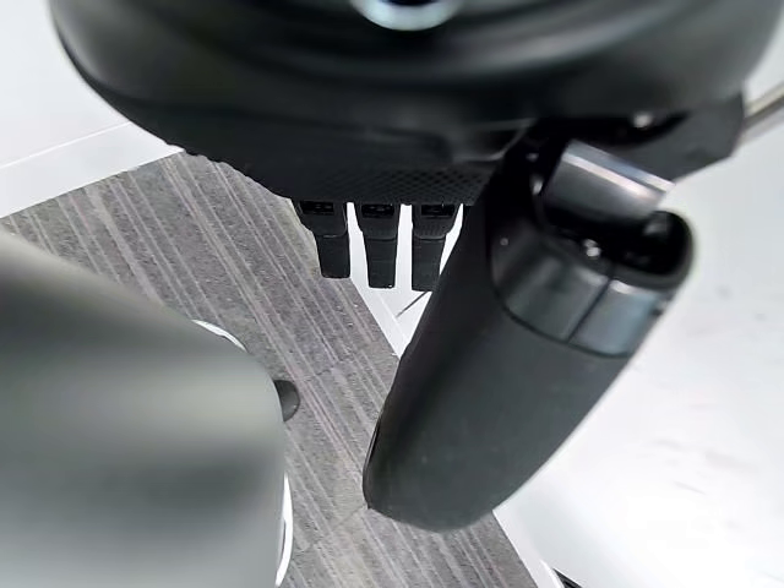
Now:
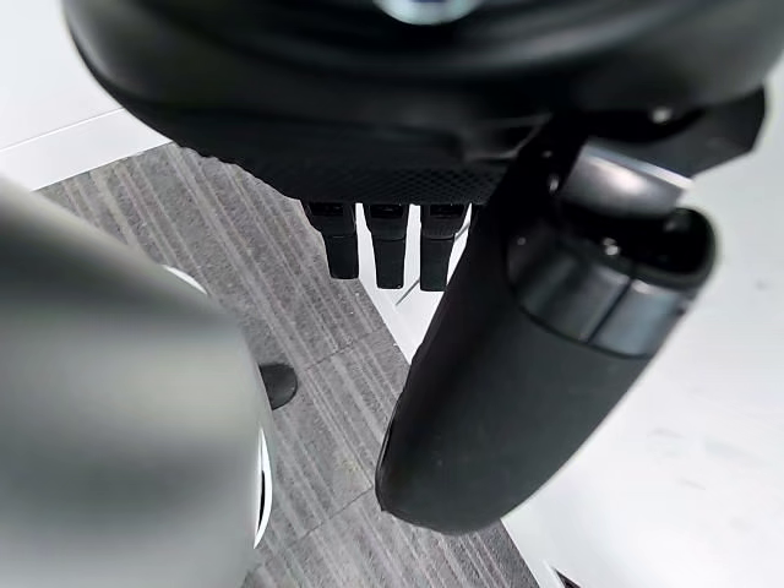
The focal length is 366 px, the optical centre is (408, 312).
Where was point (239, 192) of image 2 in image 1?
[237, 206]
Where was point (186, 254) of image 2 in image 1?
[184, 269]
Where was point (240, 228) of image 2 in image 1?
[238, 242]
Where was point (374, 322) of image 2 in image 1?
[373, 333]
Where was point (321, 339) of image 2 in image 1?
[321, 351]
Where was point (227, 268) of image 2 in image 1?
[226, 283]
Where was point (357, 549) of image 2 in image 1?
[360, 559]
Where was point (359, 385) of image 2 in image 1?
[359, 395]
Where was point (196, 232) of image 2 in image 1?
[194, 247]
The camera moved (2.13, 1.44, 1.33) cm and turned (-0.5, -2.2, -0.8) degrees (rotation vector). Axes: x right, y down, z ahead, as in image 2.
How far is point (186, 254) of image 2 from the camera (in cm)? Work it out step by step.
In image 1: (184, 269)
Lens distortion: small
With the camera's turn undone = (184, 269) rotated by (0.5, 2.2, 0.8) degrees = (203, 264)
Disparity in x = 203 - 186 = 17 px
Pixels from centre = 203 - 408 = -205 px
Depth = (focal length × move right - pixels from centre × move ahead) / disparity = (366 × 2.13 - (-205) × 1.33) / 17 = (779.58 - (-272.65)) / 17 = 1052.23 / 17 = 61.9 cm
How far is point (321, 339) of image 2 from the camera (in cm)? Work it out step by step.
In image 1: (321, 351)
Lens distortion: small
With the camera's turn undone = (321, 351) rotated by (0.5, 2.2, 0.8) degrees = (335, 346)
Disparity in x = 335 - 321 = 14 px
Pixels from centre = 335 - 408 = -73 px
Depth = (focal length × move right - pixels from centre × move ahead) / disparity = (366 × 2.13 - (-73) × 1.33) / 14 = (779.58 - (-97.09)) / 14 = 876.67 / 14 = 62.6 cm
